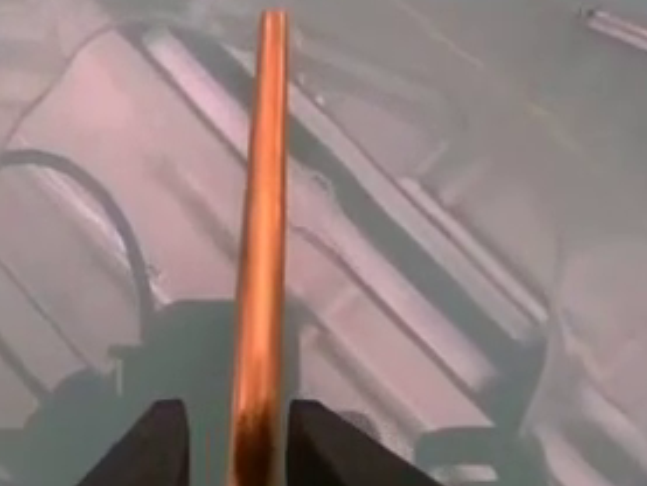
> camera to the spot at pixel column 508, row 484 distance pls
4.9in
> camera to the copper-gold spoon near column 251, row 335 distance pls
4.7in
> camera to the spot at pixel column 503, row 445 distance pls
5.0in
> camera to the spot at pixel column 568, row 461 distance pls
5.0in
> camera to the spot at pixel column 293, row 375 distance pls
4.9in
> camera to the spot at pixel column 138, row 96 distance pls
5.1in
